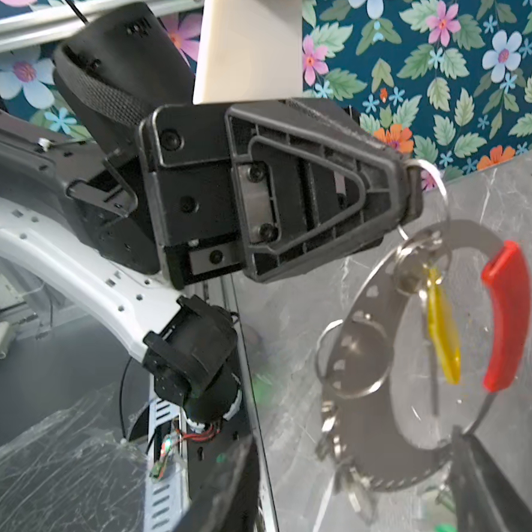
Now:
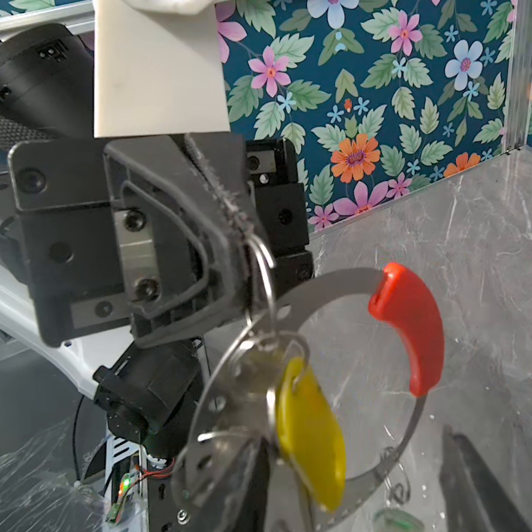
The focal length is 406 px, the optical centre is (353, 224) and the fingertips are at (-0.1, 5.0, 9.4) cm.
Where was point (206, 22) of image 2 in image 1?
[297, 2]
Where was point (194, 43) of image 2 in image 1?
[288, 20]
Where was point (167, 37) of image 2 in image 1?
[267, 14]
